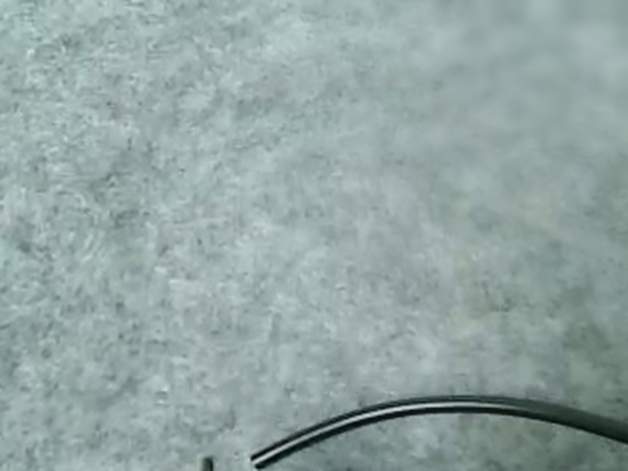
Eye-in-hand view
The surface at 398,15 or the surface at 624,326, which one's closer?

The surface at 624,326

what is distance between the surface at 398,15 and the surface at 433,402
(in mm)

Roughly 100 millimetres

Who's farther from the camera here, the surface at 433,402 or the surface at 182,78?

The surface at 182,78

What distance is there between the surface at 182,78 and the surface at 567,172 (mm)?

Roughly 92 millimetres

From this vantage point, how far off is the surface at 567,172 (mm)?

Roughly 197 millimetres

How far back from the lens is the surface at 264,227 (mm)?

Roughly 196 millimetres

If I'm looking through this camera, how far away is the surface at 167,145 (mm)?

Roughly 209 millimetres

